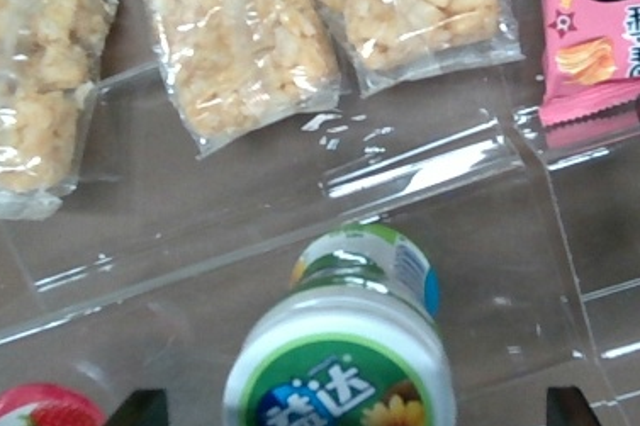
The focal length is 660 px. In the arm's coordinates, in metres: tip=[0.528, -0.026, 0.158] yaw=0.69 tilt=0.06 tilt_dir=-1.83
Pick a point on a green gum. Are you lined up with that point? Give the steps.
Green gum: pixel (342, 399)
Where the gripper would land: (363, 395)
Error right in the picture ≈ -0.005 m
Error up in the picture ≈ 0.002 m
Picture right, in the arm's axes = (cos(yaw), sin(yaw)) = (cos(0.69), sin(0.69)) = (0.771, 0.637)
Picture up, in the arm's axes = (-sin(yaw), cos(yaw)) = (-0.637, 0.771)
Move = error right × picture right + error up × picture up = -0.005 × (0.771, 0.637) + 0.002 × (-0.637, 0.771) = (-0.005, -0.002) m
Goal = tip + move = (0.528, -0.026) + (-0.005, -0.002) = (0.523, -0.028) m
Length of the move = √((-0.005)² + (-0.002)²) = 0.005 m
Lined up (within 0.02 m)? 0.005 < 0.02, so yes
